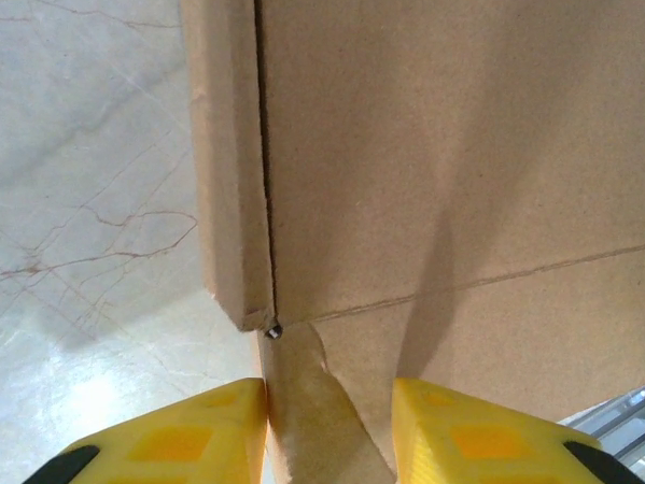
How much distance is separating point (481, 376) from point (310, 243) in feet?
0.189

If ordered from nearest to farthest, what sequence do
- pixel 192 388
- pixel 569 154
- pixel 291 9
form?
1. pixel 291 9
2. pixel 569 154
3. pixel 192 388

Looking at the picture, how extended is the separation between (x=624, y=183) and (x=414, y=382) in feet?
0.253

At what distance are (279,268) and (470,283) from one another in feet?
0.146

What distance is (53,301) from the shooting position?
10.5cm

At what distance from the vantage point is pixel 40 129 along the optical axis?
0.316 feet

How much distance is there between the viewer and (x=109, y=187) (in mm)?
105

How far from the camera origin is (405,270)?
0.281 feet

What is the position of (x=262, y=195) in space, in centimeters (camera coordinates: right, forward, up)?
(-1.0, 7.1, 0.8)

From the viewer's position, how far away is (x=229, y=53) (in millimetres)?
65

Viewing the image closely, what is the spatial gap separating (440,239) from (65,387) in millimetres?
103

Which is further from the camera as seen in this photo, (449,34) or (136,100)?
(136,100)

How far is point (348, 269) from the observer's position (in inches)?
3.18

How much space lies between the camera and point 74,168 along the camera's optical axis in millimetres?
101

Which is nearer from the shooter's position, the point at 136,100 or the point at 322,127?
the point at 322,127

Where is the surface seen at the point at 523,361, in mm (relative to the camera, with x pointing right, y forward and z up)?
(51, 106, -30)

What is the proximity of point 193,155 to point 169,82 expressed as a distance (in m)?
0.019

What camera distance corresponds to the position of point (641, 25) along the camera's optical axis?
0.101 metres

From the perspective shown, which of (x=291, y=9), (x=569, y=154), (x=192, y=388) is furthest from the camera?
(x=192, y=388)

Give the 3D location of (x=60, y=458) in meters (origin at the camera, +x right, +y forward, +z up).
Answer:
(-0.038, 0.061, -0.031)

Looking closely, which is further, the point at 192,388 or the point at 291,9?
the point at 192,388

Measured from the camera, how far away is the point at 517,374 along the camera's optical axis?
0.106 metres
